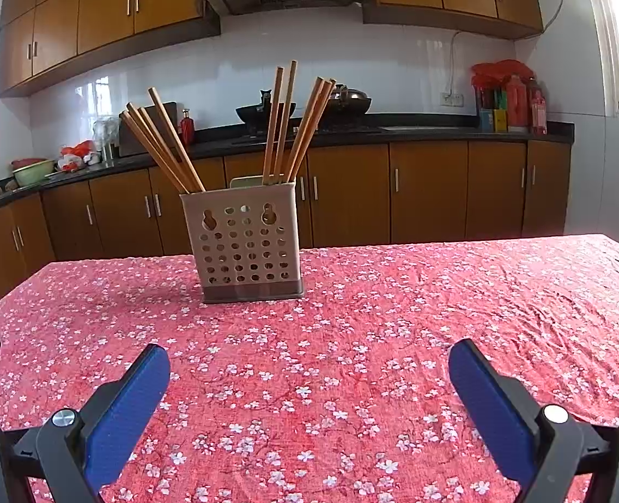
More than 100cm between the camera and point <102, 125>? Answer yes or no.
yes
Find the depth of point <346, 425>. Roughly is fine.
roughly 22cm
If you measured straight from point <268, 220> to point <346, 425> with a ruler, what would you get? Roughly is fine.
roughly 23cm
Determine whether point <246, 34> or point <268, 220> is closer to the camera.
point <268, 220>
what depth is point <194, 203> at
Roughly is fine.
roughly 35cm
